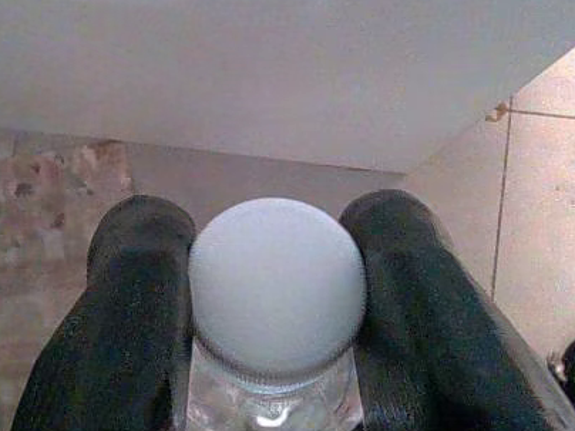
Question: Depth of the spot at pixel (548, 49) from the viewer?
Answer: Around 27.7 cm

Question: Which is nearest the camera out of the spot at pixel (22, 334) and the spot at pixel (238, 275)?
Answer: The spot at pixel (238, 275)

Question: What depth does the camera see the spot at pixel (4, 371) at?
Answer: Around 63.3 cm

